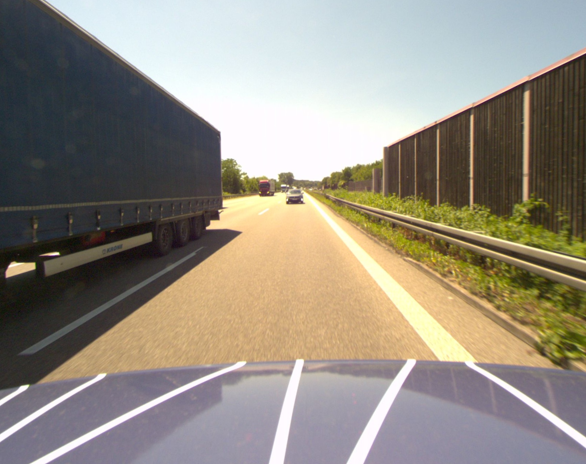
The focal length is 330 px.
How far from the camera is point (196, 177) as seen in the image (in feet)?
33.9

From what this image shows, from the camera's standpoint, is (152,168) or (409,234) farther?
(409,234)

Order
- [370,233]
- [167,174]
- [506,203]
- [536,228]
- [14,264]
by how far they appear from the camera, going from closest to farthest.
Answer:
[14,264]
[536,228]
[506,203]
[167,174]
[370,233]

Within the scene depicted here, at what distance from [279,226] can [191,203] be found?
5326 millimetres

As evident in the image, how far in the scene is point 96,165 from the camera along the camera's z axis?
530cm

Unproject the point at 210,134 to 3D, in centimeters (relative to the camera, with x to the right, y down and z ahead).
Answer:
(-302, -359, 1181)

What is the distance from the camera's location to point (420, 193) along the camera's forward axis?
11389 millimetres

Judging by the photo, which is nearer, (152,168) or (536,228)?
(536,228)

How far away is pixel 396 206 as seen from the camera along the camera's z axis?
1223 centimetres

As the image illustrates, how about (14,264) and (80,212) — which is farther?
(80,212)

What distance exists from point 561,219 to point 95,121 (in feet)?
25.2

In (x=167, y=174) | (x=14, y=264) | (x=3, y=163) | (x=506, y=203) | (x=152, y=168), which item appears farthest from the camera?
(x=167, y=174)

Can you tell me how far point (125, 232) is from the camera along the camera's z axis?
628 centimetres

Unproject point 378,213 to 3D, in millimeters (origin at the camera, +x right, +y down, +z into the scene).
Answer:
(2994, -686, 11450)

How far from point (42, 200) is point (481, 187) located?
327 inches

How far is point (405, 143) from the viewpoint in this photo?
42.0 feet

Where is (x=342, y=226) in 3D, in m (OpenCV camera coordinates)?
(2.06, -0.24, 13.84)

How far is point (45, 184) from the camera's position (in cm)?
429

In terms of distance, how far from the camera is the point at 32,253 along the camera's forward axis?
414 cm

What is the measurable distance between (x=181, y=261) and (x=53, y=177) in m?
4.04

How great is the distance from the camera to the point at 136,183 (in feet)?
21.8

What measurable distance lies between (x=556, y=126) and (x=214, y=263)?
709 centimetres

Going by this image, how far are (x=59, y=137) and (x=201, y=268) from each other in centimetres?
369
